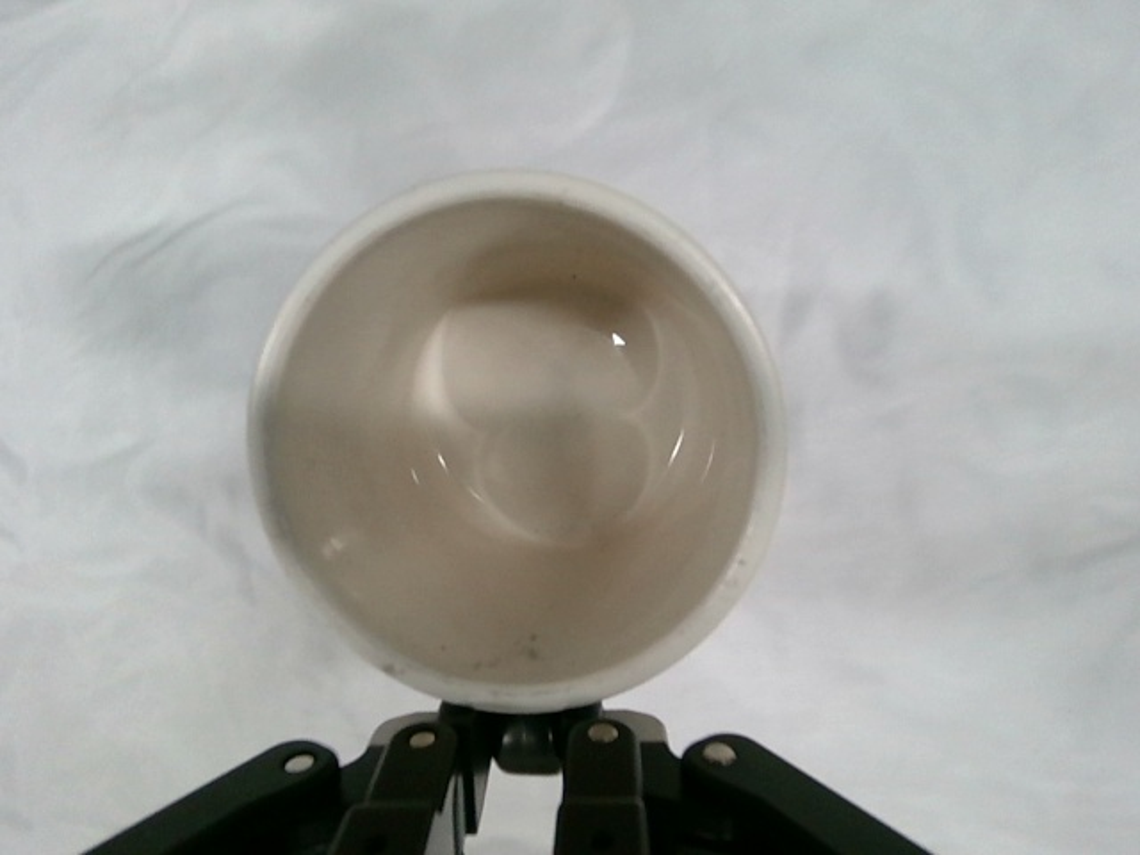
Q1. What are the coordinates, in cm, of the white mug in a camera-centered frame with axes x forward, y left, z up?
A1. 20.2, 1.7, 0.4

